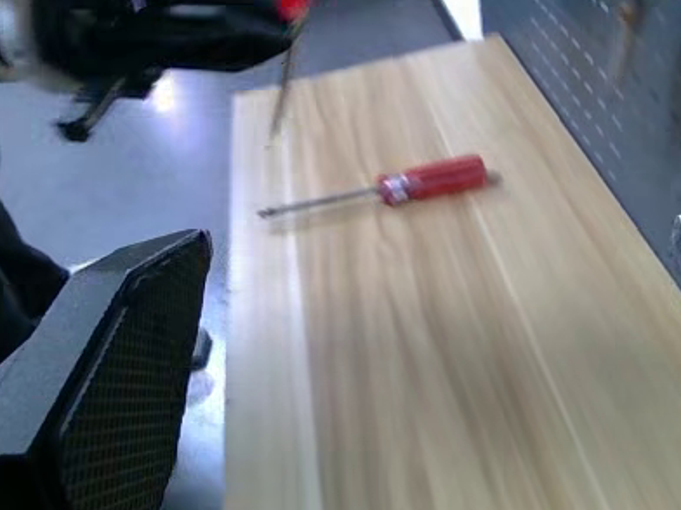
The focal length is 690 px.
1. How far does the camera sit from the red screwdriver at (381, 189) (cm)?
The distance between the lens and the red screwdriver at (381, 189) is 52.8 cm.
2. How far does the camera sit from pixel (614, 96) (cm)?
The distance between the lens and pixel (614, 96) is 44.0 cm.
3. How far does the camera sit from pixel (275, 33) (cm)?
The distance between the lens and pixel (275, 33) is 29.7 cm.
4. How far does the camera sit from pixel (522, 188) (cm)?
The distance between the lens and pixel (522, 188) is 50.8 cm.
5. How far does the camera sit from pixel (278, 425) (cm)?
The distance between the lens and pixel (278, 425) is 40.3 cm.
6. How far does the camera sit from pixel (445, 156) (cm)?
The distance between the lens and pixel (445, 156) is 55.4 cm.
